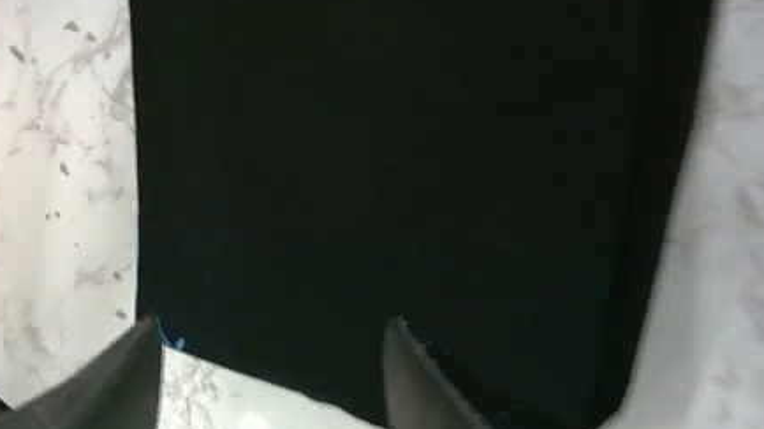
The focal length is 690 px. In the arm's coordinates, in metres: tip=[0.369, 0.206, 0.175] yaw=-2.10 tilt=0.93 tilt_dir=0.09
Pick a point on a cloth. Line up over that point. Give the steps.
Cloth: pixel (416, 76)
Where the gripper would land: (503, 254)
Gap right in the picture ≈ -0.038 m
Gap up in the picture ≈ 0.067 m
Picture right, in the arm's axes = (cos(yaw), sin(yaw)) = (cos(-2.10), sin(-2.10)) = (-0.505, -0.863)
Picture up, in the arm's axes = (-sin(yaw), cos(yaw)) = (0.863, -0.505)
Move = gap right · picture right + gap up · picture up = -0.038 · (-0.505, -0.863) + 0.067 · (0.863, -0.505) = (0.077, -0.001) m
Goal = tip + move = (0.369, 0.206) + (0.077, -0.001) = (0.446, 0.205) m
Distance to move = √(0.077² + (-0.001)²) = 0.077 m
Lined up to begin with (within 0.02 m)? 0.077 ≥ 0.02, so no
